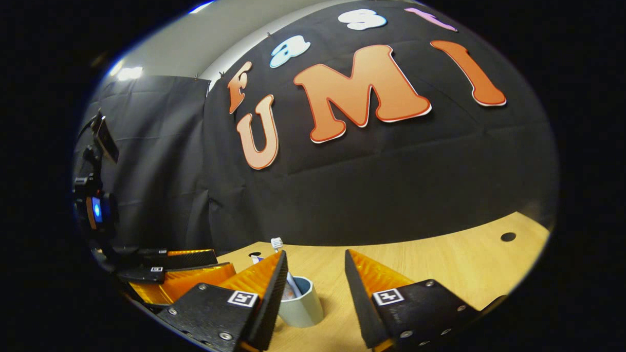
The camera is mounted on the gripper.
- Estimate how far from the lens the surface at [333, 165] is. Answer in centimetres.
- 52.5cm.
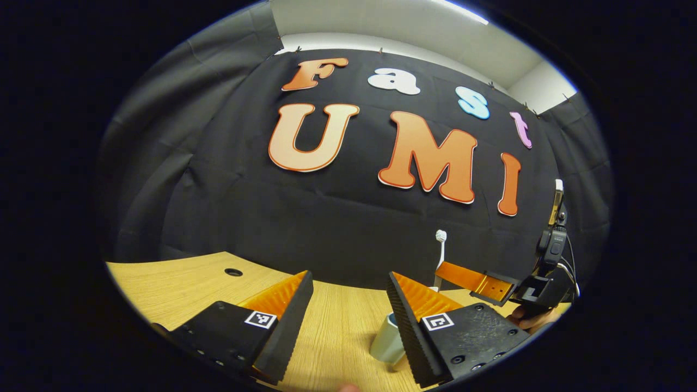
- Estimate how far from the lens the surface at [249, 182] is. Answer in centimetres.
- 57.0cm.
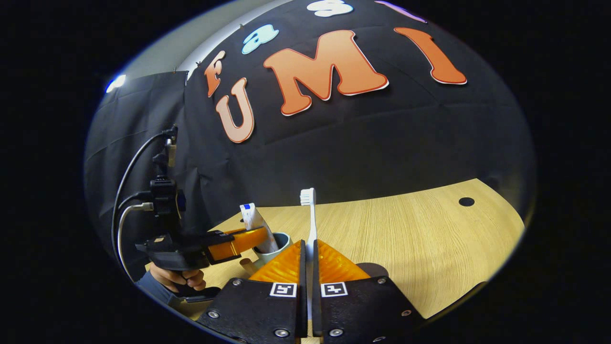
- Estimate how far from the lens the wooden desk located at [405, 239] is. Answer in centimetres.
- 30.2cm.
